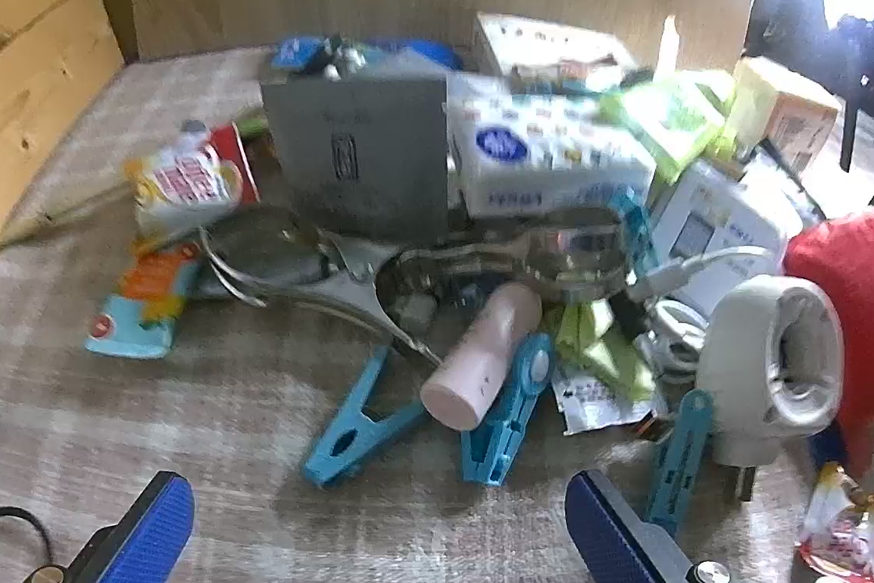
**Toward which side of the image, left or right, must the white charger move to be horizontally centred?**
Left.

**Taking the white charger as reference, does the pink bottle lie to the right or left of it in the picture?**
Left.

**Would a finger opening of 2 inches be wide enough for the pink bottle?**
Yes.

